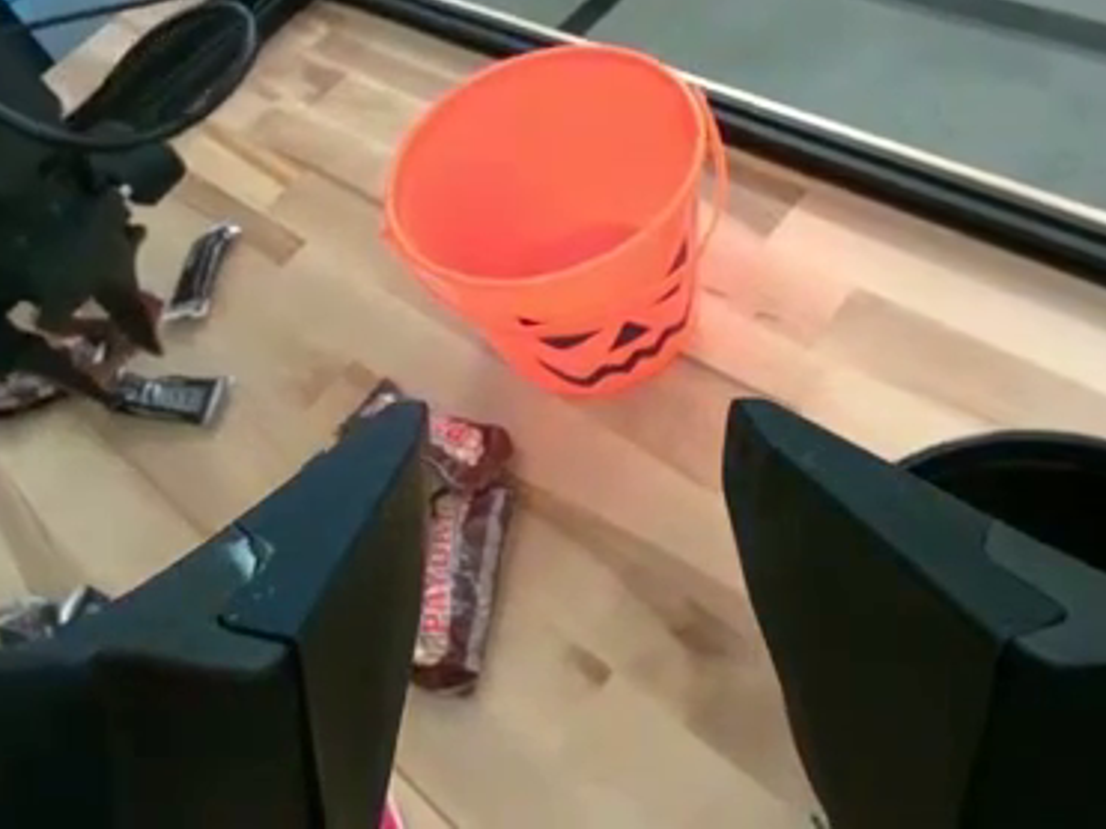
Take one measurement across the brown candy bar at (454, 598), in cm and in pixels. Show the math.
Real size ≈ 8.6 cm
Endpoints: (437, 689), (474, 493)
Size in pixels = sqrt((474 - 437)^2 + (689 - 493)^2) = 199 px
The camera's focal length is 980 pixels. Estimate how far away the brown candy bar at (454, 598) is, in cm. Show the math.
Distance = focal length * real size / size in pixels = 980 * 8.6 / 199 = 42.4 cm
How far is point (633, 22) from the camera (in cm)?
201.5
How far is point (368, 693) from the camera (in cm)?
7.5
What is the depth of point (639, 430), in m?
0.47
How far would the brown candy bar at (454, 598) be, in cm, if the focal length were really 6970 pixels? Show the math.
Distance = focal length * real size / size in pixels = 6970 * 8.6 / 199 = 301.2 cm
